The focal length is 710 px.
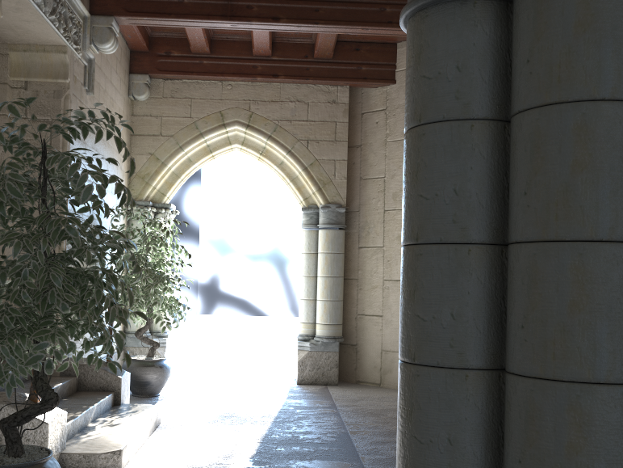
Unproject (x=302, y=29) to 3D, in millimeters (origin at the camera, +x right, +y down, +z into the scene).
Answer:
(-72, -1572, 5595)

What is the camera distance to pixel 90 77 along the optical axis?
5376 millimetres

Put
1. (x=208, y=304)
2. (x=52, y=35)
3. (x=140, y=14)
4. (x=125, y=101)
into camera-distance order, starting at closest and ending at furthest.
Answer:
1. (x=52, y=35)
2. (x=140, y=14)
3. (x=125, y=101)
4. (x=208, y=304)

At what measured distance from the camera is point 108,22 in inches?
213

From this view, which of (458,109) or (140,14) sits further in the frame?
(140,14)

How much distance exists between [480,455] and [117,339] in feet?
5.36

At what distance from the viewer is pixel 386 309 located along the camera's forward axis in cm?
689

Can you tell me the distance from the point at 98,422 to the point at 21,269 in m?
1.89

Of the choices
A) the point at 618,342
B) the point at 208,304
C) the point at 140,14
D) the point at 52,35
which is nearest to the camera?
the point at 618,342

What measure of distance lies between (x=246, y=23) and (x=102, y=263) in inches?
121

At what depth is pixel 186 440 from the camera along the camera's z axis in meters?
4.29

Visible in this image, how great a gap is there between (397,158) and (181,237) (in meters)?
3.16

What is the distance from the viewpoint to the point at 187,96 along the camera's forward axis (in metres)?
7.04

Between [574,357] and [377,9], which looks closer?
[574,357]

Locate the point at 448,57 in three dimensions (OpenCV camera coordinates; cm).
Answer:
(26, -33, 137)

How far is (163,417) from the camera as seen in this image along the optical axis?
502 centimetres

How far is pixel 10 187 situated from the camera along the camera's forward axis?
7.69ft

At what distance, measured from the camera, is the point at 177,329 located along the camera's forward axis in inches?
508

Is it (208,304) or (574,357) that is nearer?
(574,357)

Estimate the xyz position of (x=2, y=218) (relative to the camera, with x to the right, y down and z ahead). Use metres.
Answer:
(-1.09, -0.05, 2.51)

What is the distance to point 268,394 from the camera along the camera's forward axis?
20.5ft

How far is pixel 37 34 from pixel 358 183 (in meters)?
3.50

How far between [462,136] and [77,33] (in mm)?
4309
